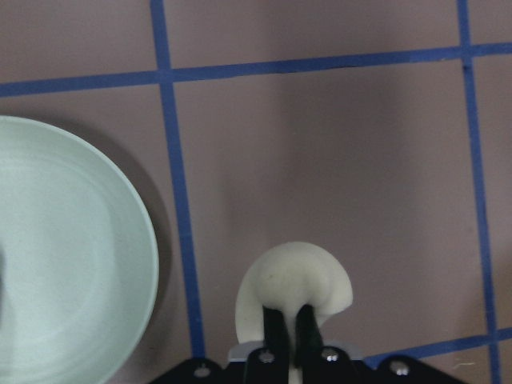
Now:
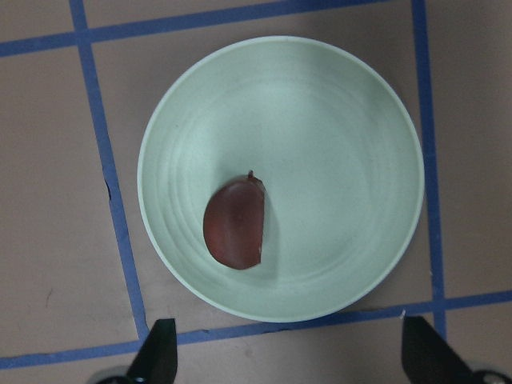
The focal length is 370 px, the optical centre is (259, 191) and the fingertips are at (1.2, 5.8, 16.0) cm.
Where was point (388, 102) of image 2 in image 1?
[121, 183]
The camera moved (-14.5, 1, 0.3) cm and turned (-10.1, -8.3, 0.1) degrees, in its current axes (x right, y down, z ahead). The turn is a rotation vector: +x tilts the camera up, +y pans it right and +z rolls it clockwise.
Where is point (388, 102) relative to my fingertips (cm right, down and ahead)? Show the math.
Same point in image 1: (121, 183)
Lens distortion: small
Without the rotation = (121, 183) rotated by (10.1, 8.3, -0.1) degrees = (177, 119)
Disparity in x = 177 - 388 = -211 px
Pixels from centre = 177 - 259 = -82 px
Depth = (focal length * move right - pixels from centre * move ahead) / disparity = (370 * (-14.5) - (-82) * 0.3) / (-211) = (-5365 - (-24.6)) / (-211) = -5340.4 / (-211) = 25.3 cm
Right of the camera = (x - centre x) * depth / focal length = (388 - 259) * 25.3 / 370 = 8.8 cm
Down from the camera = (y - centre y) * depth / focal length = (102 - 191) * 25.3 / 370 = -6.1 cm
From the fingertips = (right, down, depth) - fingertips = (8.8, -6.1, 25.3) - (1.2, 5.8, 16.0) = (7.6, -11.9, 9.3) cm
Between the fingers? no
